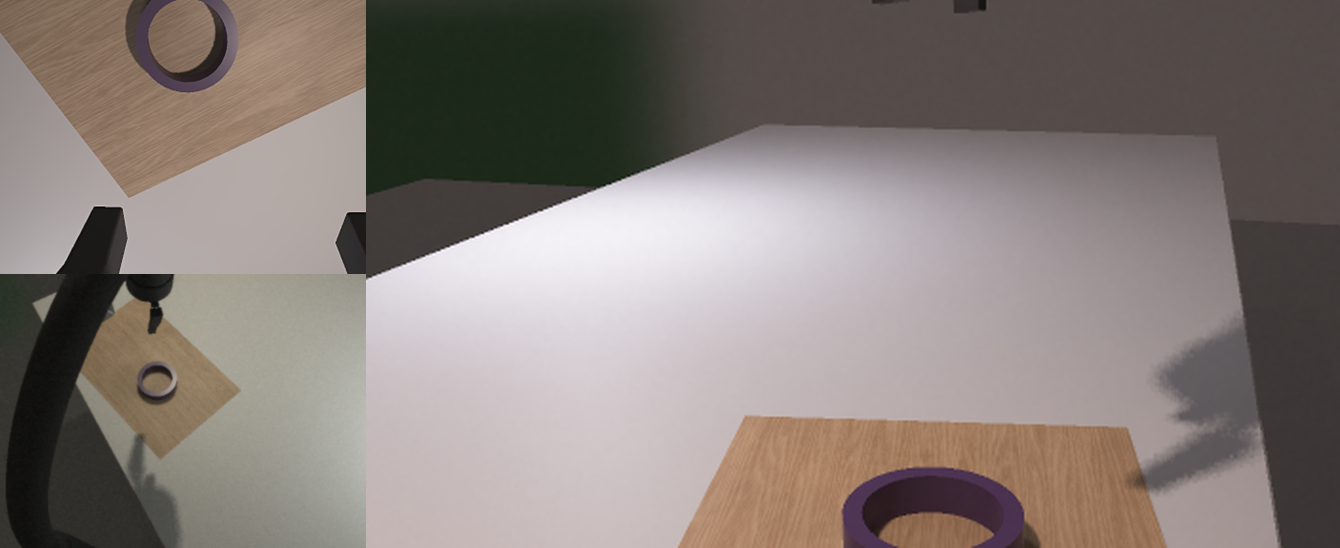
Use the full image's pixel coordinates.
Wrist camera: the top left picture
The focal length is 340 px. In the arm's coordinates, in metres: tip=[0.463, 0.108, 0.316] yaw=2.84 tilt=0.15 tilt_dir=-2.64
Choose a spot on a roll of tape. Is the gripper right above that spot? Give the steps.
Roll of tape: pixel (221, 60)
Where the gripper would land: (184, 38)
Error right in the image ≈ 0.036 m
Error up in the image ≈ -0.017 m
Image right, in the arm's axes = (cos(yaw), sin(yaw)) = (cos(2.84), sin(2.84)) = (-0.955, 0.297)
Image up, in the arm's axes = (-sin(yaw), cos(yaw)) = (-0.297, -0.955)
Move = error right × image right + error up × image up = 0.036 × (-0.955, 0.297) + (-0.017) × (-0.297, -0.955) = (-0.029, 0.027) m
Goal = tip + move = (0.463, 0.108) + (-0.029, 0.027) = (0.434, 0.135) m
Length of the move = √((-0.029)² + 0.027²) = 0.040 m
Lined up (within 0.02 m)? 0.040 ≥ 0.02, so no
